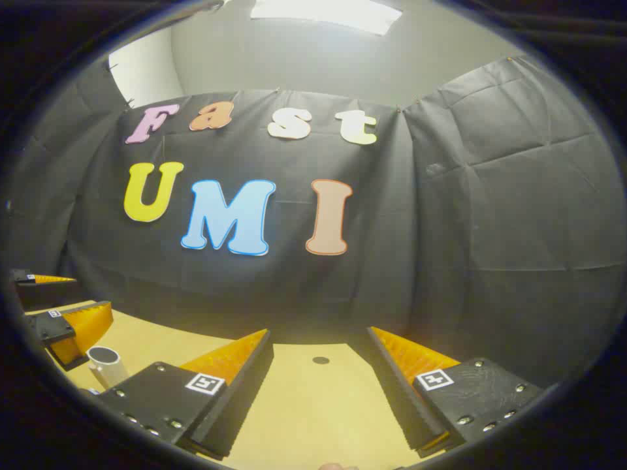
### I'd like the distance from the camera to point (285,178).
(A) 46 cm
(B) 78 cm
B

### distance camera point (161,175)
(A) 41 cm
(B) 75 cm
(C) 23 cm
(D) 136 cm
B

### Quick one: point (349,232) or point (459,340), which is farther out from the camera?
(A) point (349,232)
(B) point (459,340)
A

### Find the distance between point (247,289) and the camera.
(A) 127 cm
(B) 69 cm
B

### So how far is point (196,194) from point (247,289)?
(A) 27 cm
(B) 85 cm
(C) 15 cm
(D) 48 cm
D

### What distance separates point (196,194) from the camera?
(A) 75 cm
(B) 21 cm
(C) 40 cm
A

